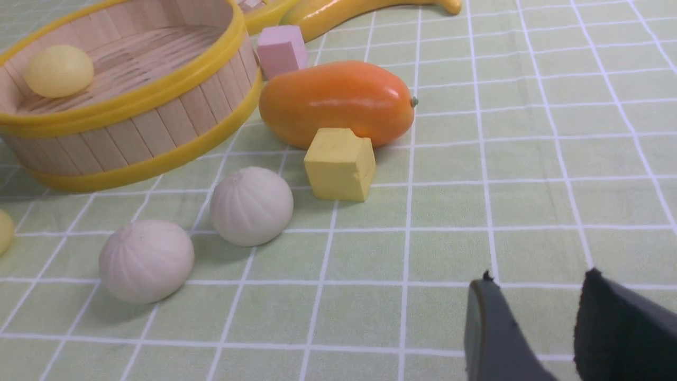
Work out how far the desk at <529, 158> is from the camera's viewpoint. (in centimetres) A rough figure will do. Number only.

31

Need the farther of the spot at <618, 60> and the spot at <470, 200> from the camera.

spot at <618, 60>

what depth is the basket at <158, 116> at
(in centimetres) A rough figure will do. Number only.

35

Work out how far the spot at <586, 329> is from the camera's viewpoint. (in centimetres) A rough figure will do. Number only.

10

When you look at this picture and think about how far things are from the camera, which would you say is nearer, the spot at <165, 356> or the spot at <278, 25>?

spot at <165, 356>

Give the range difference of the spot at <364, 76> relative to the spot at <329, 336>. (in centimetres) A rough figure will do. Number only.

7

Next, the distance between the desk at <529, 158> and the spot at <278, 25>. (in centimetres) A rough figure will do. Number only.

29

